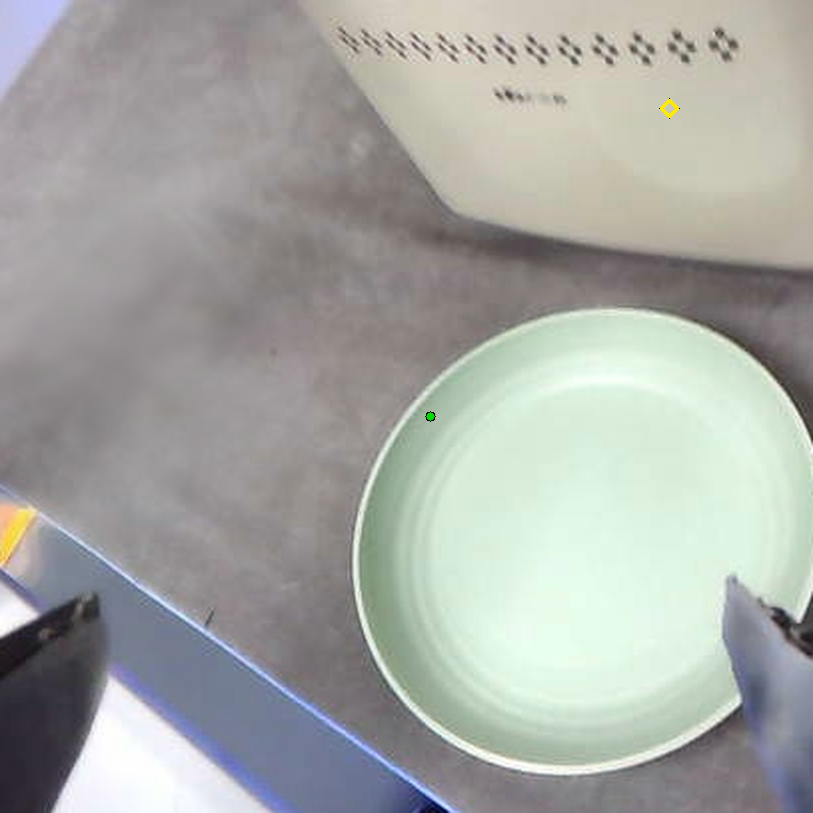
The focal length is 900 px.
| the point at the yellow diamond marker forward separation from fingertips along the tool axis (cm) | 22 |
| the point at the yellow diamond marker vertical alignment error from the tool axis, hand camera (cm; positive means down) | -7 |
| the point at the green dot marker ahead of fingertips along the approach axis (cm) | 29 |
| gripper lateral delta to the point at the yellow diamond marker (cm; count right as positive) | 9 |
